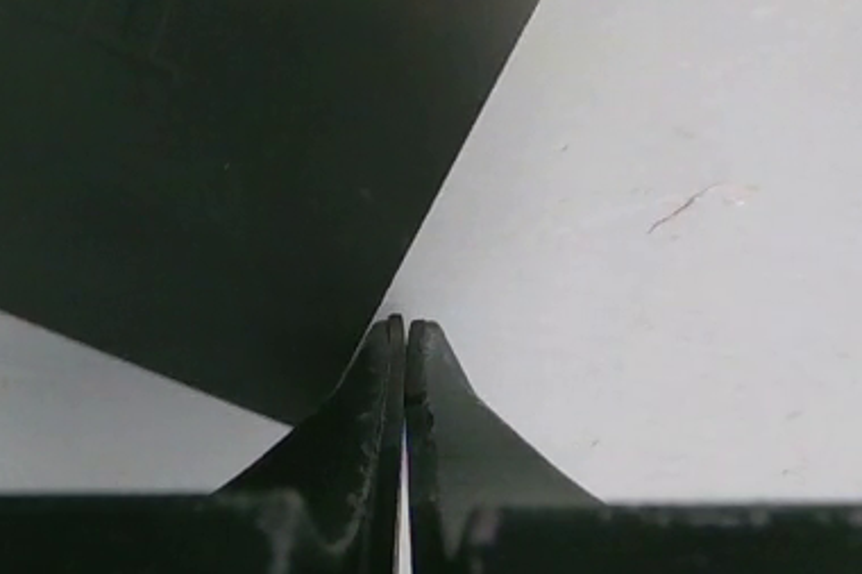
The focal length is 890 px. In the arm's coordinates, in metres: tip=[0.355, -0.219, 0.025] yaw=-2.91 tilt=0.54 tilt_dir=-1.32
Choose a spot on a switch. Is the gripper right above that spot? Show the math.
Switch: at (114, 30)
Spot straight below the gripper: (406, 316)
Error right in the image ≈ -0.037 m
Error up in the image ≈ 0.054 m
Image right, in the arm's axes = (cos(yaw), sin(yaw)) = (cos(-2.91), sin(-2.91)) = (-0.973, -0.230)
Image up, in the arm's axes = (-sin(yaw), cos(yaw)) = (0.230, -0.973)
Move = error right × image right + error up × image up = -0.037 × (-0.973, -0.230) + 0.054 × (0.230, -0.973) = (0.048, -0.044) m
Goal = tip + move = (0.355, -0.219) + (0.048, -0.044) = (0.403, -0.263) m
Distance to move = √(0.048² + (-0.044)²) = 0.065 m
Lined up (within 0.02 m)? 0.065 ≥ 0.02, so no
